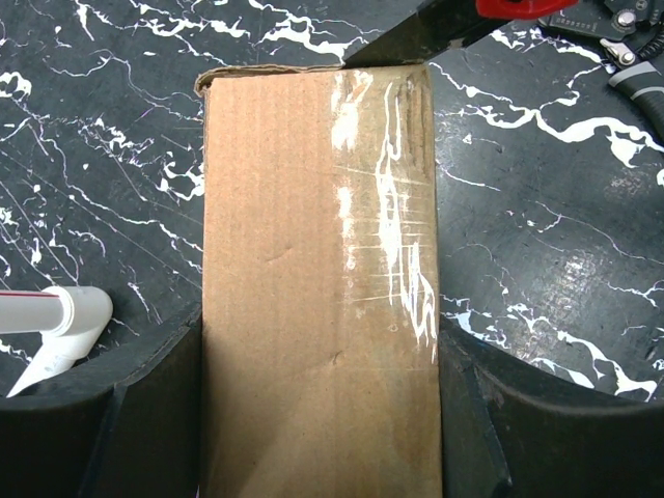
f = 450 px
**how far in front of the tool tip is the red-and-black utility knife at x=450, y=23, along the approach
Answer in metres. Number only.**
0.022

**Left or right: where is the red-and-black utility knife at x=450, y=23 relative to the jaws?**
right

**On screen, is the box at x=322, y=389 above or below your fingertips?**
below

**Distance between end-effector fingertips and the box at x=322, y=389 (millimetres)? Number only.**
42

